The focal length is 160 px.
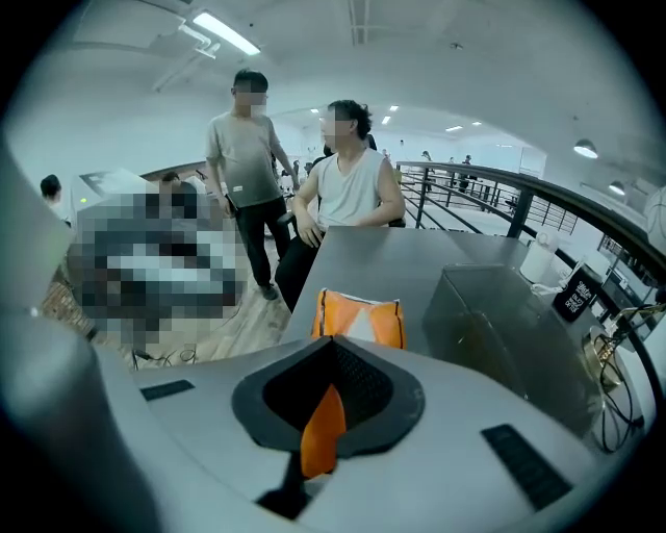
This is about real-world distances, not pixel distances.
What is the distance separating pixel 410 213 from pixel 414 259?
2.195 m

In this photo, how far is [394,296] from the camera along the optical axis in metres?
0.267

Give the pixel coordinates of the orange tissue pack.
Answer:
(359, 316)

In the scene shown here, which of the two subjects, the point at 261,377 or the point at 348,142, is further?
the point at 348,142

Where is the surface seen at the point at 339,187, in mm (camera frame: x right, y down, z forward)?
(22, -356, 702)

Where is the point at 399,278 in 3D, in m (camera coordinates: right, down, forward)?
(0.128, 0.030, 0.304)

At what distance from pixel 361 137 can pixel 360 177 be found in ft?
0.664

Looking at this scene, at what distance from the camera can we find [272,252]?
191.6 cm

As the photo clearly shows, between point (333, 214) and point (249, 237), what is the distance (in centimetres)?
70.5

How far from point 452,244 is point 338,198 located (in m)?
0.525

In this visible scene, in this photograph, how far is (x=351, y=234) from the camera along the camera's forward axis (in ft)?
1.576

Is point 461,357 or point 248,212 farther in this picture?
point 248,212

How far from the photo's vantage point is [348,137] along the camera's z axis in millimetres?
600

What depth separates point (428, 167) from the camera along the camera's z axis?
1405 mm

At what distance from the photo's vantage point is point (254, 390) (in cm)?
5.0

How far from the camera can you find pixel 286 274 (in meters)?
0.751

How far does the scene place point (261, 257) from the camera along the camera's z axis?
1179 millimetres

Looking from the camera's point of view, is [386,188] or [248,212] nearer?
[386,188]
